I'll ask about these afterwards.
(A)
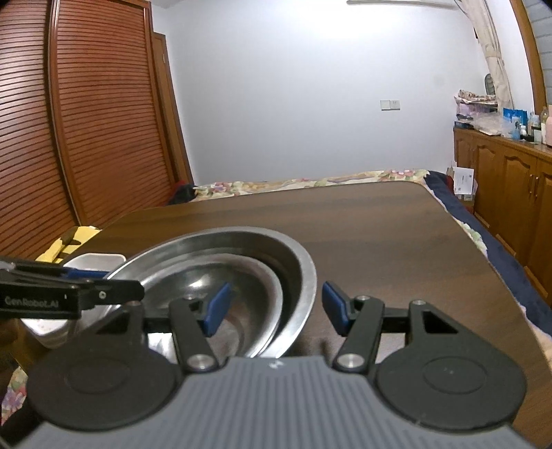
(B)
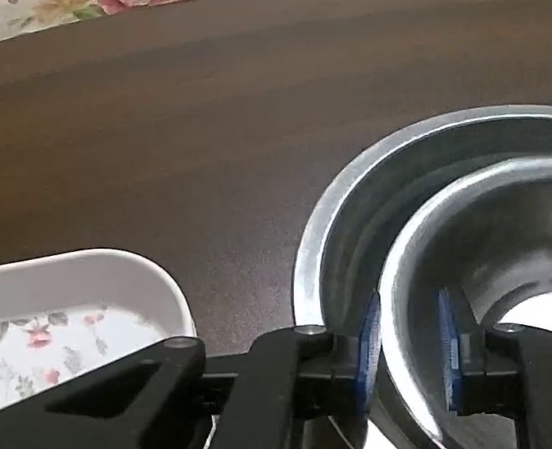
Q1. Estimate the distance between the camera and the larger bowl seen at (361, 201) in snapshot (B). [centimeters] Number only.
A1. 17.4

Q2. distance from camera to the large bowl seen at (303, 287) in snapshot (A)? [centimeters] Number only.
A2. 12.6

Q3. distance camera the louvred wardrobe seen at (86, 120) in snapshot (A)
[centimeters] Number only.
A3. 76.8

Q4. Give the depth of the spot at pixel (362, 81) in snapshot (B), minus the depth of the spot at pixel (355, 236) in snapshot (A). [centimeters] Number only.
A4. 5.5

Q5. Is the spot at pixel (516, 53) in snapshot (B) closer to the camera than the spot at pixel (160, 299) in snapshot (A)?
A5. no

